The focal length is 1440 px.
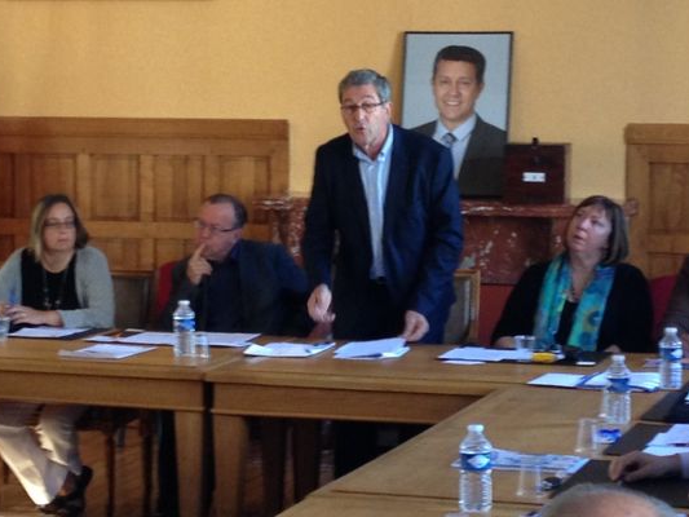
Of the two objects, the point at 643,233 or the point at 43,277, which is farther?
the point at 643,233

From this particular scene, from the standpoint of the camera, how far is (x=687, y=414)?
3.51 m

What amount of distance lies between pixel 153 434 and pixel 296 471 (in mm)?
627

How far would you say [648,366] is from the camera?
446 cm

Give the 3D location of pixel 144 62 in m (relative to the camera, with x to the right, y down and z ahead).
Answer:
(-1.01, -0.99, 7.26)

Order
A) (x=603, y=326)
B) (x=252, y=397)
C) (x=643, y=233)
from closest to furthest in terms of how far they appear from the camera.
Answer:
(x=252, y=397) → (x=603, y=326) → (x=643, y=233)

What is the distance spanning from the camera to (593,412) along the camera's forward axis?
11.9 ft

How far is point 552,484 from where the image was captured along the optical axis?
9.02 ft

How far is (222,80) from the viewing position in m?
7.18

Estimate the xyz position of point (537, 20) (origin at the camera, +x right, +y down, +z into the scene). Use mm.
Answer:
(901, -1116, 6752)

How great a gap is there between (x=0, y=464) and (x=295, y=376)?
1906mm

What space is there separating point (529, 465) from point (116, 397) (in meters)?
1.85

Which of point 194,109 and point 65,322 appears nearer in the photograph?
point 65,322

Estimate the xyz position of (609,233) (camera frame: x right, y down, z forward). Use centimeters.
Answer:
(93, -9, 505)

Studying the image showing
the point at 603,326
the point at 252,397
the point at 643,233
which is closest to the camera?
the point at 252,397

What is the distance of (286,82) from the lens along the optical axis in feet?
23.3

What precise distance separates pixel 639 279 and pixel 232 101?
2.76 meters

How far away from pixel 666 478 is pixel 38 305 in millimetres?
3365

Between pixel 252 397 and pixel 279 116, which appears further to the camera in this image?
pixel 279 116

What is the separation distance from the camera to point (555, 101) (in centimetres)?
676

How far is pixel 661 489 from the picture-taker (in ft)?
8.90

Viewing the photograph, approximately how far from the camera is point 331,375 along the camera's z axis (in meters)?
4.18

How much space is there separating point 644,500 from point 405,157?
11.8 feet
